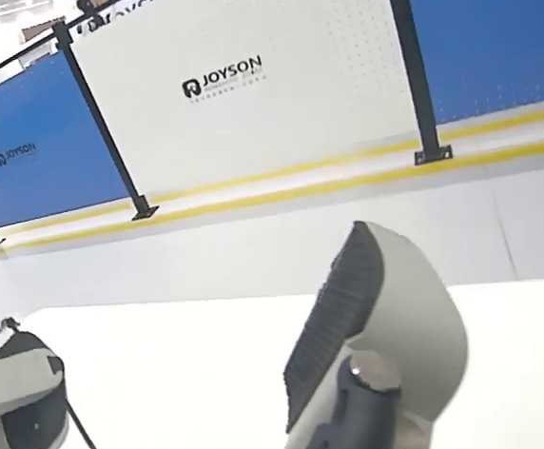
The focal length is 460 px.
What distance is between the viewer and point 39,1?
5375 millimetres

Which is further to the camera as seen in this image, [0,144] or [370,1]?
[0,144]

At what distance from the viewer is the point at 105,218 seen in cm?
242.1

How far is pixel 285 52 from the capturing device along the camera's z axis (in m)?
2.007

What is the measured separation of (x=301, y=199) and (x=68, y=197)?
47.96 inches

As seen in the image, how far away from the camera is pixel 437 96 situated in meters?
2.058

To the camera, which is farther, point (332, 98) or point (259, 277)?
point (332, 98)

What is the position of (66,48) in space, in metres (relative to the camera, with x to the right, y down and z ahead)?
(-0.943, -0.803, 1.980)

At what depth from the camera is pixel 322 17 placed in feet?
6.376

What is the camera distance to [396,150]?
2.194m

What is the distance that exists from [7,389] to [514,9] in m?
2.124

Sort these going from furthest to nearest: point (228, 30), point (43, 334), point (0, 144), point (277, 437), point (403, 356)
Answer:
point (0, 144) → point (228, 30) → point (43, 334) → point (277, 437) → point (403, 356)

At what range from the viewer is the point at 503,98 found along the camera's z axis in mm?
2037

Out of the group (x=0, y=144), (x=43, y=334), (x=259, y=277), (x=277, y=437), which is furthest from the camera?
(x=0, y=144)

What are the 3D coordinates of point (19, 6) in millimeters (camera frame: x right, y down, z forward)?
(-3163, -2782, 5219)

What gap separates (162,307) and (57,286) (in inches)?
65.90

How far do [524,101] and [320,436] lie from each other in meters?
2.215

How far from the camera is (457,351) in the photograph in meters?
0.093

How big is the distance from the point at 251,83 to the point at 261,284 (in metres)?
0.906

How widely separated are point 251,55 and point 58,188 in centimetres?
122.2

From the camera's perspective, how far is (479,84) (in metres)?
2.024

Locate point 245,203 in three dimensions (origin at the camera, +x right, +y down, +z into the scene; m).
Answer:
(-0.133, -0.068, 2.264)

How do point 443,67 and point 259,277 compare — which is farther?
point 443,67
